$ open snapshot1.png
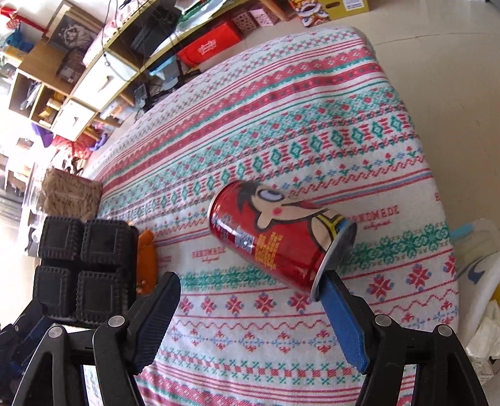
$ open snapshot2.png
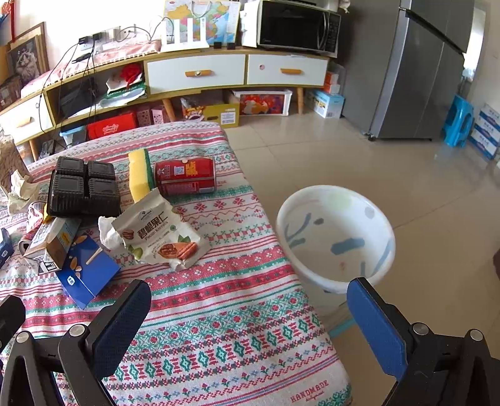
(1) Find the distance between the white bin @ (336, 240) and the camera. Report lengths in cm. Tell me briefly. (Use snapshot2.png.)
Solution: Around 45.7 cm.
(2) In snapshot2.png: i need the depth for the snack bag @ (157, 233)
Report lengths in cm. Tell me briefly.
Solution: 27.6 cm or so.
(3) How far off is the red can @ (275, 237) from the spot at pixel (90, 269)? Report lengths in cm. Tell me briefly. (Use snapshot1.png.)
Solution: ~17.6 cm
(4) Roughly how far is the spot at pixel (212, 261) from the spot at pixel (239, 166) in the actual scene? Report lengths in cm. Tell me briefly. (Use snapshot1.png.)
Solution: About 9.0 cm, straight-line.
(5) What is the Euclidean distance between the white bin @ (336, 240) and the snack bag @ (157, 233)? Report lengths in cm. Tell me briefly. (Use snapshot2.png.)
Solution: approx 34.6 cm
